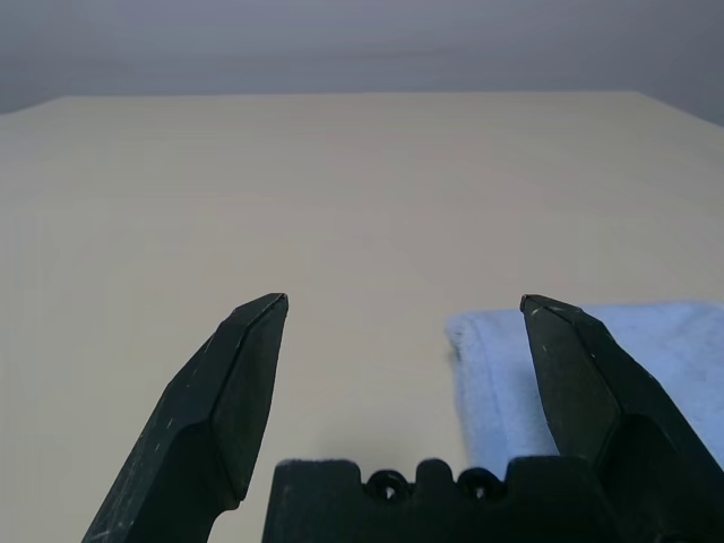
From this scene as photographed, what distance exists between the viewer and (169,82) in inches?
29.24

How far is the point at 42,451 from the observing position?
202 millimetres

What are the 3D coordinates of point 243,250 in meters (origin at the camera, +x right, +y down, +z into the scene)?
(-0.091, -0.018, 0.361)

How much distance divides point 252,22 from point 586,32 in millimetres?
525

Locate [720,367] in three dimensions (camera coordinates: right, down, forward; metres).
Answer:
(0.192, 0.050, 0.232)

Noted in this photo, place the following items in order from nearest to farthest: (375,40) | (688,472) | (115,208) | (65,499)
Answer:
(688,472), (65,499), (115,208), (375,40)

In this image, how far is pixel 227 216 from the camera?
40.6 centimetres

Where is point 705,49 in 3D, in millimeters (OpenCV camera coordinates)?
(557, -357, 702)

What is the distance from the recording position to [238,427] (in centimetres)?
8.7

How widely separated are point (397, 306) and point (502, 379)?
0.306 feet

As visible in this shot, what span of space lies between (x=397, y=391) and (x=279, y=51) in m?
0.654

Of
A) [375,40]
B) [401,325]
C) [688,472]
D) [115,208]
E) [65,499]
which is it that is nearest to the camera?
[688,472]

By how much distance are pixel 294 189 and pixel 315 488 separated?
0.406 metres

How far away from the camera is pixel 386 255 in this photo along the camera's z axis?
35.3 cm

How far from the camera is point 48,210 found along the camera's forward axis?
16.64 inches

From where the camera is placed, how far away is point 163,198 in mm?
439

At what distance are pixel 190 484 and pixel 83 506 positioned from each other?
0.484 ft

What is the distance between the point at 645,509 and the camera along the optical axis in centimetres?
7.2

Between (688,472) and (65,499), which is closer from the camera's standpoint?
(688,472)

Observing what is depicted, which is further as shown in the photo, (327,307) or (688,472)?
(327,307)

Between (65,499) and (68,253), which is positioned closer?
(65,499)

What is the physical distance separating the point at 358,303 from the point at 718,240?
0.962 feet

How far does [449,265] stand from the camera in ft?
1.109
